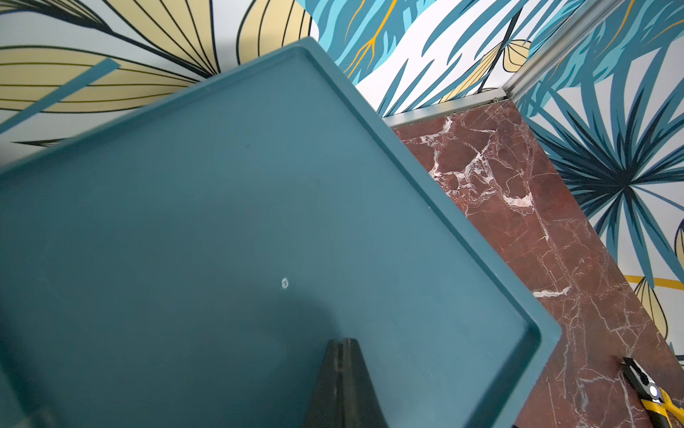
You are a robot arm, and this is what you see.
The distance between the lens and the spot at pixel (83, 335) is 96mm.
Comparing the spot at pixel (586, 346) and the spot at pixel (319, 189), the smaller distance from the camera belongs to the spot at pixel (319, 189).
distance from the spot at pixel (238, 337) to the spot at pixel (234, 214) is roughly 52mm
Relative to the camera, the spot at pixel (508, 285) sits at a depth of 119mm.
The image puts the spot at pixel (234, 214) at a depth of 118mm.
